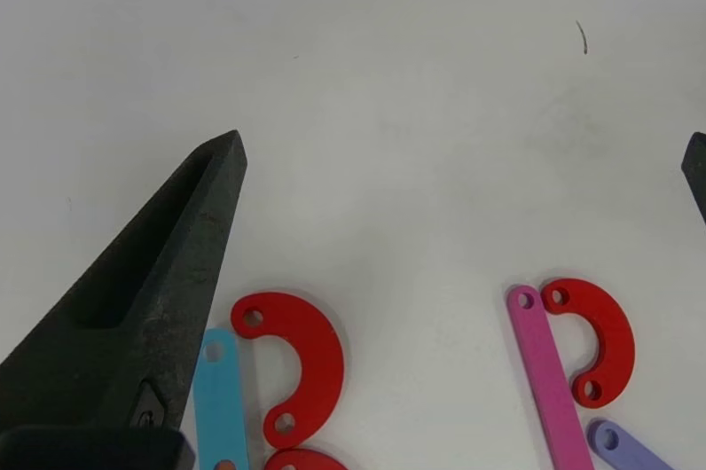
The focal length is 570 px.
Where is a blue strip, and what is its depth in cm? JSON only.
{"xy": [219, 413], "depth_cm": 24.8}
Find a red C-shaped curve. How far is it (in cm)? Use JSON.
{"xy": [270, 314], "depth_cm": 27.3}
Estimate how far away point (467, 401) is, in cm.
28.6
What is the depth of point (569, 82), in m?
0.378
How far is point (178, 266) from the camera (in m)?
0.086
